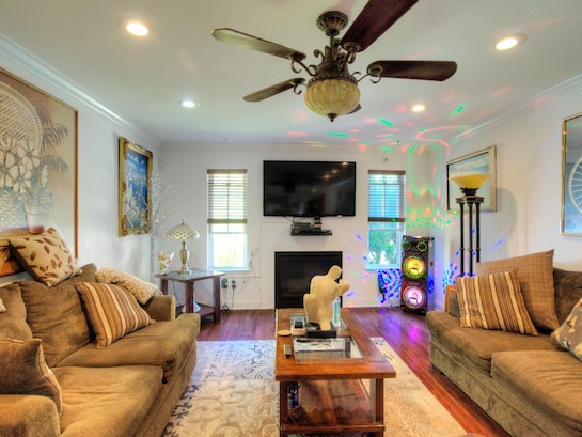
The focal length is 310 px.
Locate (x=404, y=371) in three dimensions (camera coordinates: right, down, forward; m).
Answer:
(1.00, 1.34, 2.70)

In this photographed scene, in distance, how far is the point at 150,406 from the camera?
166cm

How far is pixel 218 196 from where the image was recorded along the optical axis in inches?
183

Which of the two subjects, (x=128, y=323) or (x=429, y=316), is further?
(x=429, y=316)

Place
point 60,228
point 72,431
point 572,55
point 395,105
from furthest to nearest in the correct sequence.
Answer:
point 395,105, point 60,228, point 572,55, point 72,431

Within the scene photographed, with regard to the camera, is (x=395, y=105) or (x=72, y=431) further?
(x=395, y=105)

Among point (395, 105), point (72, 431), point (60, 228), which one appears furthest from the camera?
point (395, 105)

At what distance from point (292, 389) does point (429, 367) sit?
1.54 m

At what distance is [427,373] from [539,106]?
102 inches

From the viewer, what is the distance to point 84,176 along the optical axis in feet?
9.19

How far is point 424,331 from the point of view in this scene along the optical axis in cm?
369

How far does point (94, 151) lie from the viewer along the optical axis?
116 inches

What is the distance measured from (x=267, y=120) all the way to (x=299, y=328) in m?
2.25

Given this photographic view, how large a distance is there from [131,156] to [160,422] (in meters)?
2.87

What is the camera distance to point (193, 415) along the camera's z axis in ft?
6.94

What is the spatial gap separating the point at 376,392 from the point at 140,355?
1441 mm

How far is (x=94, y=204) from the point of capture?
2958mm

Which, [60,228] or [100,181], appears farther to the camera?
[100,181]

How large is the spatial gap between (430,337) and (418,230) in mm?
2312

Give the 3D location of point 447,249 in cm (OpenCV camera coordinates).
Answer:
(217, 43, 421)

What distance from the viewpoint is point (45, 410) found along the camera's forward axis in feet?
3.86

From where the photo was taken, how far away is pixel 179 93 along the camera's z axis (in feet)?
8.94

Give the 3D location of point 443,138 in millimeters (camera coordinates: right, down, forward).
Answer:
(2110, -1105, 4198)
